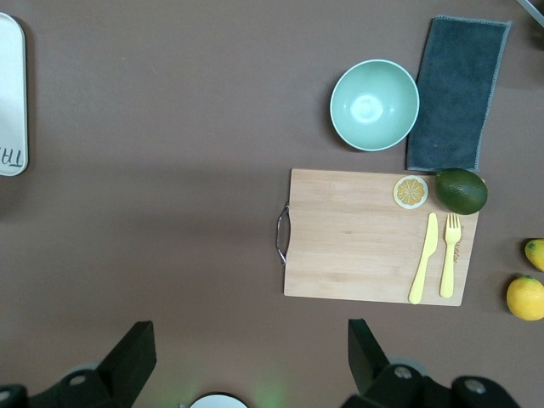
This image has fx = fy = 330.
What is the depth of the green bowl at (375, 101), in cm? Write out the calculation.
Actual size ≈ 13.4 cm
Edge pixels: (333, 125), (415, 85)
Apparent size = √((415 − 333)² + (125 − 85)²) = 91 px
Distance = focal length × actual size ÷ apparent size = 330 × 13.4 ÷ 91 = 48.6 cm
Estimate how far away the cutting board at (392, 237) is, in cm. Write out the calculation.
Actual size ≈ 32.7 cm
Edge pixels: (289, 232), (473, 242)
Apparent size = √((473 − 289)² + (242 − 232)²) = 184 px
Distance = focal length × actual size ÷ apparent size = 330 × 32.7 ÷ 184 = 58.6 cm
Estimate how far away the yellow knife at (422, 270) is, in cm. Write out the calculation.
Actual size ≈ 16.8 cm
Edge pixels: (414, 304), (436, 215)
Apparent size = √((436 − 414)² + (304 − 215)²) = 92 px
Distance = focal length × actual size ÷ apparent size = 330 × 16.8 ÷ 92 = 60.3 cm
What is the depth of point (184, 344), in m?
0.65
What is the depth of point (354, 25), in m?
0.52
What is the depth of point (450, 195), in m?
0.51
